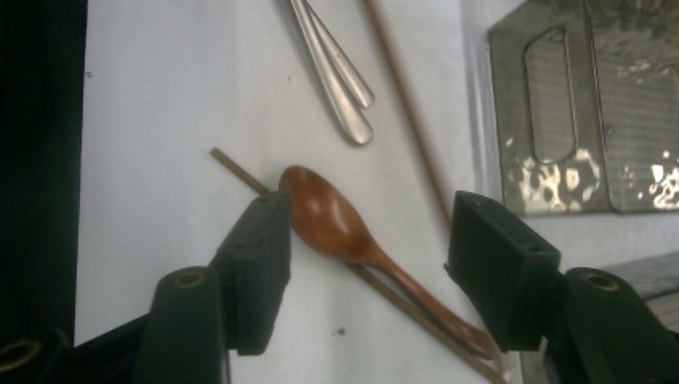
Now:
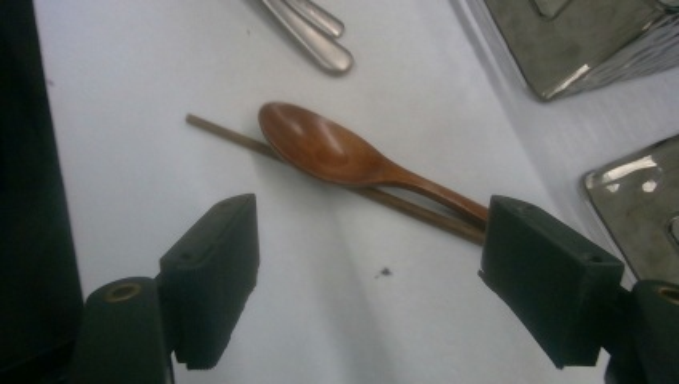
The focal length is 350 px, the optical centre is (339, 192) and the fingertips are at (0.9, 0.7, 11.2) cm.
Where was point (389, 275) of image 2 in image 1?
[344, 335]
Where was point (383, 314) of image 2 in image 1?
[329, 366]
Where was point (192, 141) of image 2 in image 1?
[211, 173]
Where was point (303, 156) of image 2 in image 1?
[309, 223]
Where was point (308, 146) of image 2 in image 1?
[315, 213]
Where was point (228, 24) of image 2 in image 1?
[272, 65]
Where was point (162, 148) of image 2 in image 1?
[182, 172]
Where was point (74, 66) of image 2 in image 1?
[116, 64]
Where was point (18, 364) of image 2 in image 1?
out of view
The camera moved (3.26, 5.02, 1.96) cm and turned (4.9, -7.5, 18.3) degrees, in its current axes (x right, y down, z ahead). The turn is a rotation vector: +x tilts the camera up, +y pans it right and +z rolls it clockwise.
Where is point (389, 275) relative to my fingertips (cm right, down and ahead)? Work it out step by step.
Same point in image 1: (344, 335)
Lens distortion: small
Without the rotation = (344, 335) rotated by (-4.9, 7.5, -18.3) degrees = (443, 357)
Shift in y = 357 - 275 = 82 px
Pixels from centre = 357 - 192 = 165 px
Depth = (focal length · move down - pixels from centre · move ahead) / shift = (350 · 5.02 - 165 · 1.96) / 82 = (1757 - 323.4) / 82 = 1433.6 / 82 = 17.5 cm
Right of the camera = (x - centre x) · depth / focal length = (389 - 339) · 17.5 / 350 = 2.5 cm
Down from the camera = (y - centre y) · depth / focal length = (275 - 192) · 17.5 / 350 = 4.2 cm
From the fingertips = (right, down, depth) - fingertips = (2.5, 4.2, 17.5) - (0.9, 0.7, 11.2) = (1.6, 3.5, 6.3) cm
If I closed now, would that point be between the fingertips? no
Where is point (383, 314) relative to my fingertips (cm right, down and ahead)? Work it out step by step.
Same point in image 1: (329, 366)
Lens distortion: small
Without the rotation = (329, 366) rotated by (-4.9, 7.5, -18.3) degrees = (439, 394)
Shift in y = 394 - 314 = 80 px
Pixels from centre = 394 - 192 = 202 px
Depth = (focal length · move down - pixels from centre · move ahead) / shift = (350 · 5.02 - 202 · 1.96) / 80 = (1757 - 395.92) / 80 = 1361.08 / 80 = 17.0 cm
Right of the camera = (x - centre x) · depth / focal length = (383 - 339) · 17.0 / 350 = 2.1 cm
Down from the camera = (y - centre y) · depth / focal length = (314 - 192) · 17.0 / 350 = 5.9 cm
From the fingertips = (right, down, depth) - fingertips = (2.1, 5.9, 17.0) - (0.9, 0.7, 11.2) = (1.2, 5.2, 5.8) cm
If I closed now, would that point be between the fingertips? no
